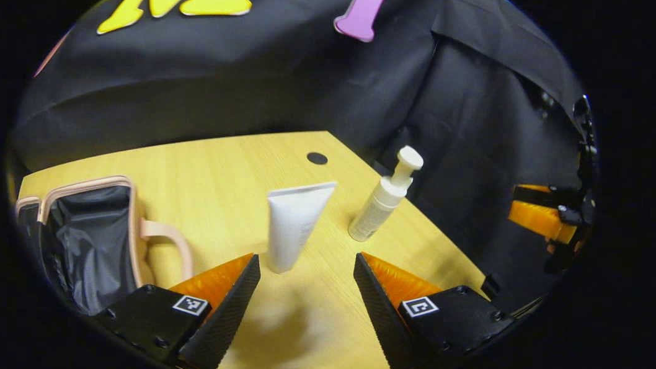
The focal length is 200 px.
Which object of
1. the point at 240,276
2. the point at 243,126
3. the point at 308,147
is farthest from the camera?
the point at 308,147

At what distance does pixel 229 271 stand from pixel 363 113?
0.644 meters

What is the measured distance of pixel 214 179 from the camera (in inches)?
12.52

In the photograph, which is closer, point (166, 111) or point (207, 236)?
point (207, 236)

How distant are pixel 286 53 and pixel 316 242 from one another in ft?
1.446

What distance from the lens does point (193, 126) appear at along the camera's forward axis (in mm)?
342

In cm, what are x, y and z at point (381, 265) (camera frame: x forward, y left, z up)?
(12.0, -3.7, -6.2)

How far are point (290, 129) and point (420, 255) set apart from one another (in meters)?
0.474

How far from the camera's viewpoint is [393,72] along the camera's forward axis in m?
0.546

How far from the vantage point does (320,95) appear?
0.480 m

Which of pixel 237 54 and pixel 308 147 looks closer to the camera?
pixel 237 54

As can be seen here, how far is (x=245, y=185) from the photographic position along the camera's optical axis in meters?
0.336

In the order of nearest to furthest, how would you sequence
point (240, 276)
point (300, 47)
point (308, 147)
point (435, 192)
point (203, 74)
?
point (240, 276) < point (203, 74) < point (300, 47) < point (308, 147) < point (435, 192)

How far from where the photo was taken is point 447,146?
64.6 centimetres

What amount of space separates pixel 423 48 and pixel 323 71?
1.548 ft

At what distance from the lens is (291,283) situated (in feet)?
0.736

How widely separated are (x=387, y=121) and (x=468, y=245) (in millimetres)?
710

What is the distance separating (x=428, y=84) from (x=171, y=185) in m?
0.881

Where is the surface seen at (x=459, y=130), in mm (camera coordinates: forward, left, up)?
(601, -504, 222)

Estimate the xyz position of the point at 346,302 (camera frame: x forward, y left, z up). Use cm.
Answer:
(22.1, -2.8, -18.2)

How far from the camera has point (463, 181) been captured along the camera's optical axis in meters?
0.656

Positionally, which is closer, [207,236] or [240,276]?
[240,276]

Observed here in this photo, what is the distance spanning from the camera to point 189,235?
21.9cm
